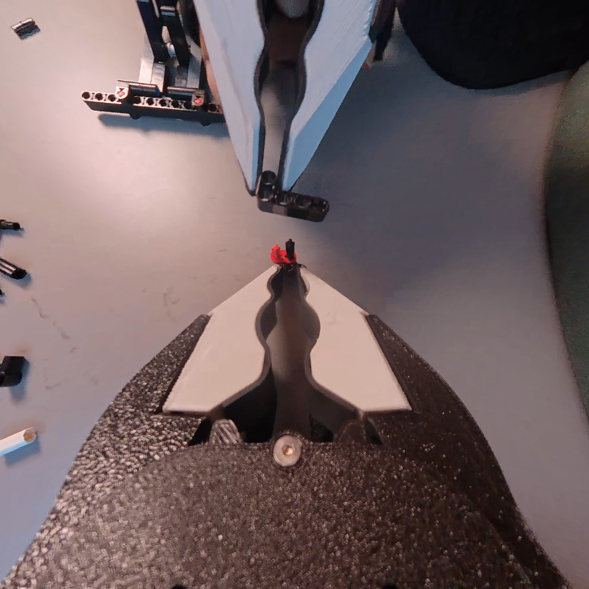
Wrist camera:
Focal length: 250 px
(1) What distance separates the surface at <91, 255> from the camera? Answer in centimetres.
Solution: 14.9
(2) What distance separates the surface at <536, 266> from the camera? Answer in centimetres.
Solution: 16.6
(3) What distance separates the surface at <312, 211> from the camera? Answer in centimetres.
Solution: 10.5
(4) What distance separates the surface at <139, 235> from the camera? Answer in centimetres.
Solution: 15.4
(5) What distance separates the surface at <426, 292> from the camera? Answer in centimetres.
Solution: 15.8
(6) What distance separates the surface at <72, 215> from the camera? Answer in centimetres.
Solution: 15.4
